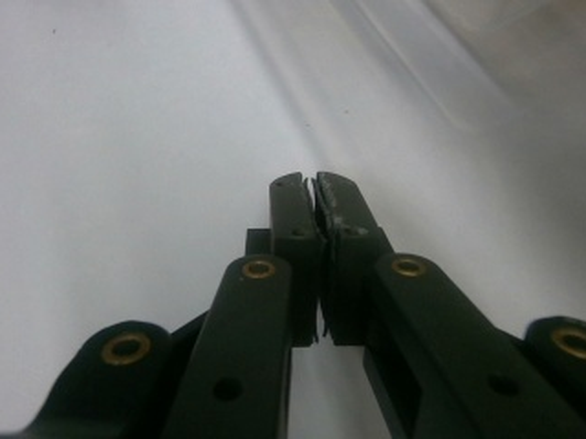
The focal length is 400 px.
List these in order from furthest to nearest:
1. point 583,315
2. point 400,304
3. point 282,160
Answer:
1. point 282,160
2. point 583,315
3. point 400,304

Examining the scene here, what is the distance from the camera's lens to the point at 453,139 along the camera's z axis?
116 mm

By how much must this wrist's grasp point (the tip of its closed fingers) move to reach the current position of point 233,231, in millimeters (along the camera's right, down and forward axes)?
(-23, -3, 2)

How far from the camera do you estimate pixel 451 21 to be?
0.431ft

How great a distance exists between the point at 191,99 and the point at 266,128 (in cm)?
3.0

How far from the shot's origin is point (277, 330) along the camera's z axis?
2.37 inches

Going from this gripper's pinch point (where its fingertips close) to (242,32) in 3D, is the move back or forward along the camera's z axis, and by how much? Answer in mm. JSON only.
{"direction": "forward", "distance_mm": 29}

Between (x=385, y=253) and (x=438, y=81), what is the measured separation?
2.81 inches

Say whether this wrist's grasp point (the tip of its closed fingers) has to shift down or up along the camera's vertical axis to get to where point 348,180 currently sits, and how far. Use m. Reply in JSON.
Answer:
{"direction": "up", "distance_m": 0.018}

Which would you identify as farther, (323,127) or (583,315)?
(323,127)

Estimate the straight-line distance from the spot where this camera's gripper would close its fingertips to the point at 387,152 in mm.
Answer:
34

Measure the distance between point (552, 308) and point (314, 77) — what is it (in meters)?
0.094

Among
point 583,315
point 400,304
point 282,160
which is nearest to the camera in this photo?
point 400,304

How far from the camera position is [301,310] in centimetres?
8.3

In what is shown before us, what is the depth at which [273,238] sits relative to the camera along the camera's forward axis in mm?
81

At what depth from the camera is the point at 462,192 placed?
0.360 feet

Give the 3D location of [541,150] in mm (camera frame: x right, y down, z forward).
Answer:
(69, -19, 112)

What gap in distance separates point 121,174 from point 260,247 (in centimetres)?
6.3

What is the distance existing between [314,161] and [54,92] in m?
0.102

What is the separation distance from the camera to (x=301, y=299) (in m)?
0.082

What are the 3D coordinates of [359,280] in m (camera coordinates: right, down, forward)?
(0.013, 0.012, 0.080)

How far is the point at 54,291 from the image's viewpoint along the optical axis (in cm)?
11.5

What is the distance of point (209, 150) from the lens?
125 mm

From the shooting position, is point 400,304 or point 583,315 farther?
point 583,315

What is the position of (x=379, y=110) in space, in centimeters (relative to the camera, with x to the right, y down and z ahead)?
(2.7, -3.3, 12.3)

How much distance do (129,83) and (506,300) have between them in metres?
0.137

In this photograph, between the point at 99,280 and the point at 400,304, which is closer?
the point at 400,304
